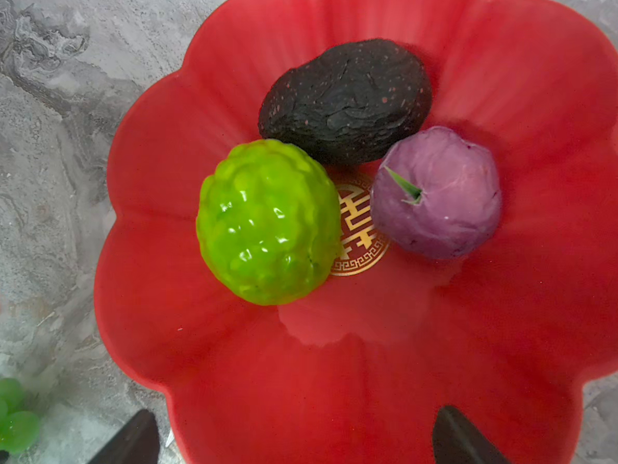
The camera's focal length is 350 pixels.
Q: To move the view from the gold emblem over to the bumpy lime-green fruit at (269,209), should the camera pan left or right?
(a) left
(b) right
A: (a)
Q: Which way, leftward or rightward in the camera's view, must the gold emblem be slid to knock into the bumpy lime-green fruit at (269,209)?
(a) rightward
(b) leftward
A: (b)
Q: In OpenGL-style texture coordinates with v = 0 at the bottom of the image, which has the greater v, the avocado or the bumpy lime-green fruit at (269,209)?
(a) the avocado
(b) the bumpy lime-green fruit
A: (a)
